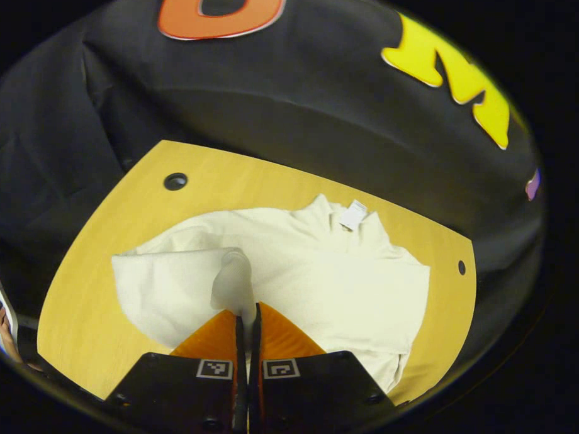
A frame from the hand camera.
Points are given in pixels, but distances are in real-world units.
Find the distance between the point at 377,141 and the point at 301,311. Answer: About 14.3 inches
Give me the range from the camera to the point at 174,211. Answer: About 13.8 inches
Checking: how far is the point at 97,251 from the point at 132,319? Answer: About 7.4 inches
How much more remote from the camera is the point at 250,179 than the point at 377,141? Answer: About 4.3 inches
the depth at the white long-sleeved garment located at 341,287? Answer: About 12.7 inches
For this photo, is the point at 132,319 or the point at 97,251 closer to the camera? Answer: The point at 132,319
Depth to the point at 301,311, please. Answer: About 11.2 inches
